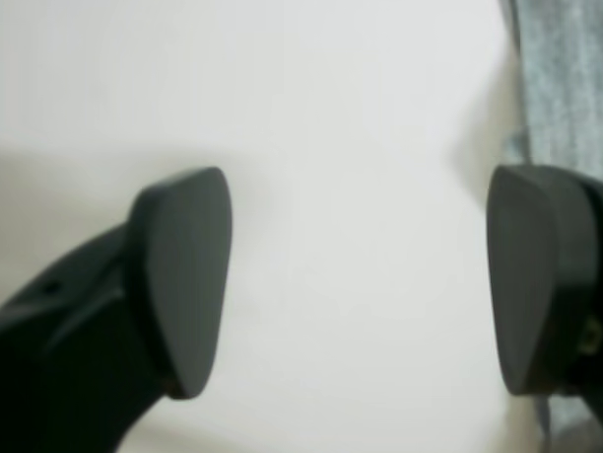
real distance pixel 461,171 to pixel 72,31:
149 millimeters.
depth to pixel 72,31:
208 millimeters.
pixel 205,49 distance from lens:
193 millimeters.
which farther pixel 22,87 vs pixel 352,239:
Pixel 22,87.
pixel 485,426 camera range:
180 millimeters.
estimated depth of pixel 312,39:
181 millimeters.
pixel 461,171 distance from viewpoint:
170 millimeters.
